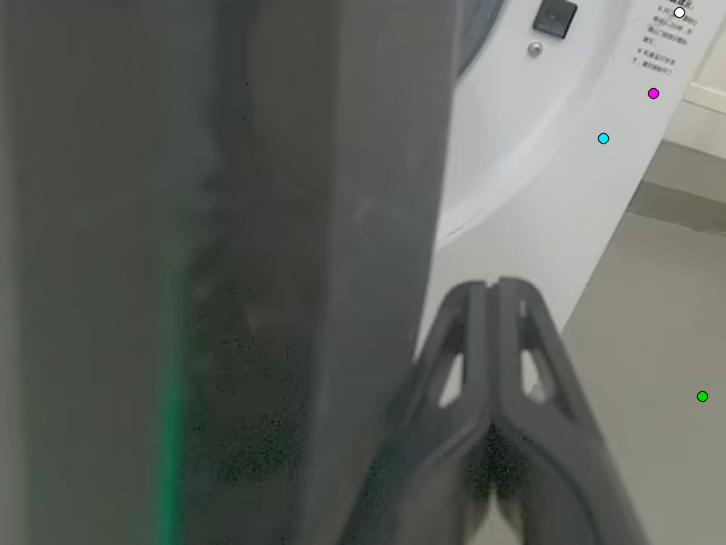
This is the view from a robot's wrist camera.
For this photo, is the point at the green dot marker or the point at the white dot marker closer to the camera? The point at the white dot marker
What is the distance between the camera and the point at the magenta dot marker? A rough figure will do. 42 cm
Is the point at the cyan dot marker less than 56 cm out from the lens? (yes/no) Yes
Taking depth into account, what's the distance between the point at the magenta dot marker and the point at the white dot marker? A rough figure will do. 5 cm
